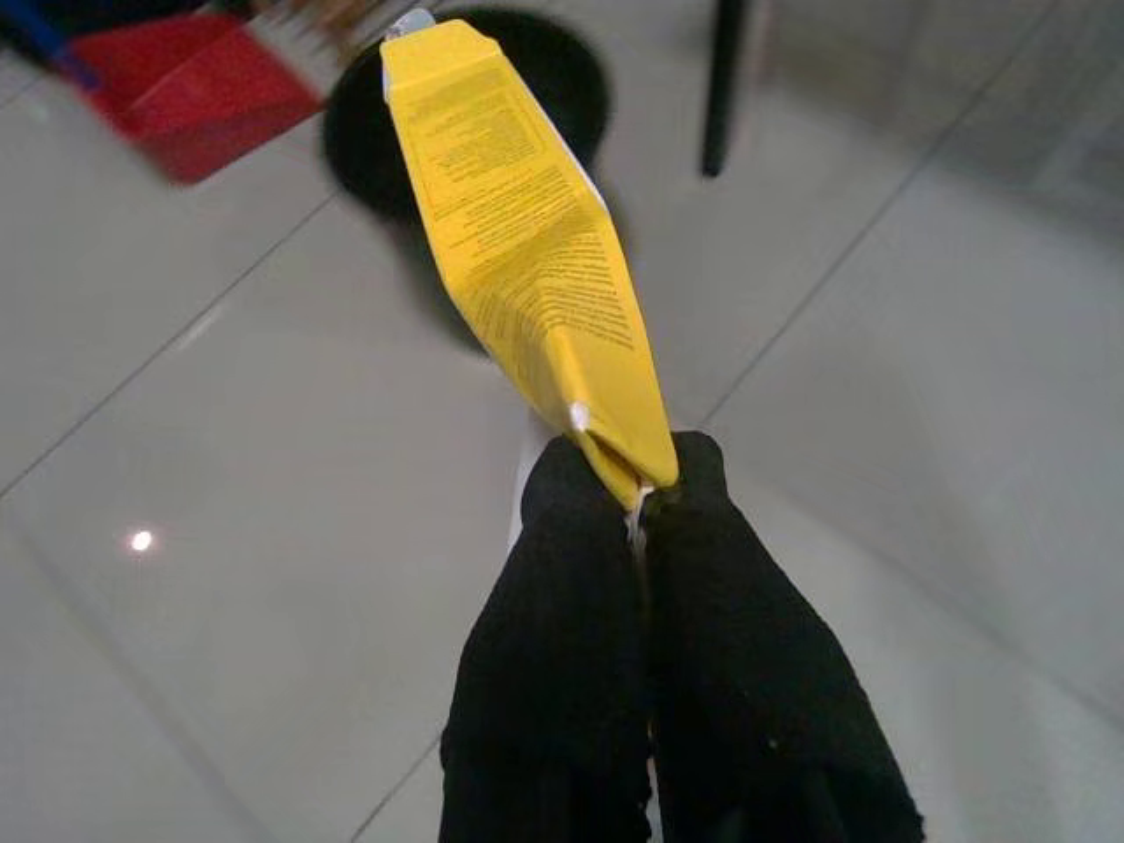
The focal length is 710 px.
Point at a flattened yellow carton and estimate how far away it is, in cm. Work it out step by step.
Pixel: (520, 246)
Opposite edges: (452, 301), (617, 235)
Span in pixels = √((617 − 452)² + (301 − 235)²) = 178 px
Physical span ≈ 3.2 cm
Distance = focal length × physical span / span in pixels = 710 × 3.2 / 178 = 12.8 cm
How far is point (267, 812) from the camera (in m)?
0.611
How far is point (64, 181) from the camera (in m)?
0.909
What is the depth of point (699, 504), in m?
0.075
